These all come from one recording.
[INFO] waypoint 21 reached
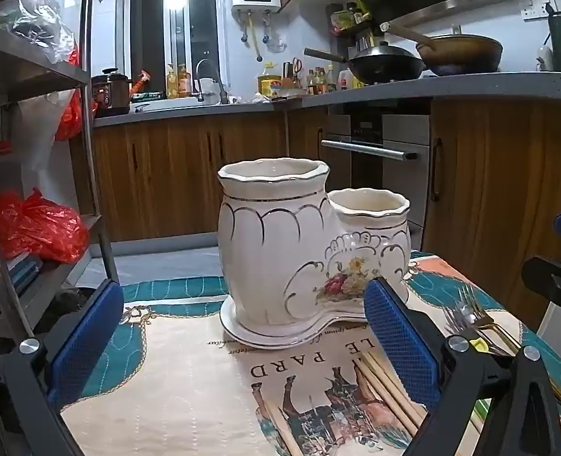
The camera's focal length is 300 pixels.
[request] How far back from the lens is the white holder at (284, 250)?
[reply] 0.202 metres
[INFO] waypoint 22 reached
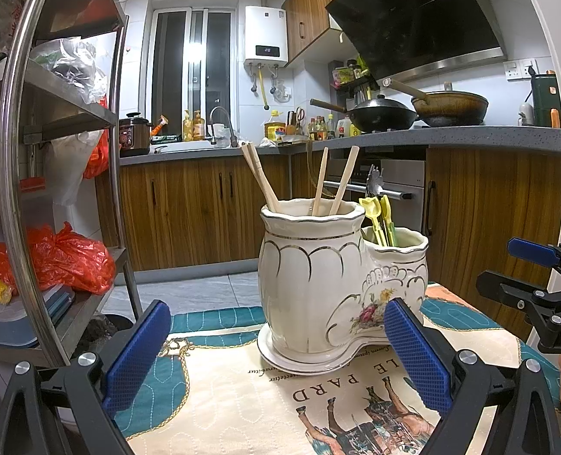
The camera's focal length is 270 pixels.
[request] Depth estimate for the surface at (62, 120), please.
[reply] 0.476 metres
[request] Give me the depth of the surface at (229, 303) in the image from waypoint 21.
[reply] 0.281 metres
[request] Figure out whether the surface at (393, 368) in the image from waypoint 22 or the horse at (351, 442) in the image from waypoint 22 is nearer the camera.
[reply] the horse at (351, 442) in the image from waypoint 22
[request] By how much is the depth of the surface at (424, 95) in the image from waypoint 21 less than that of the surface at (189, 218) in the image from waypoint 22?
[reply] 0.919 metres
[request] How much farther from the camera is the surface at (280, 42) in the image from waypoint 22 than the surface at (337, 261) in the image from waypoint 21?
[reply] 1.556 metres
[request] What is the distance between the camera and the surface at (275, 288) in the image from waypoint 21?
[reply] 0.211 metres
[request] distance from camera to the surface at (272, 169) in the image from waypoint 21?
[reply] 0.259 metres
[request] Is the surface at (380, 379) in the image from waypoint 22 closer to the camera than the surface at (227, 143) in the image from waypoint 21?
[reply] yes
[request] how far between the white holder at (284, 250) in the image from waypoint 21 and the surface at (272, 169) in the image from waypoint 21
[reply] 0.087 metres
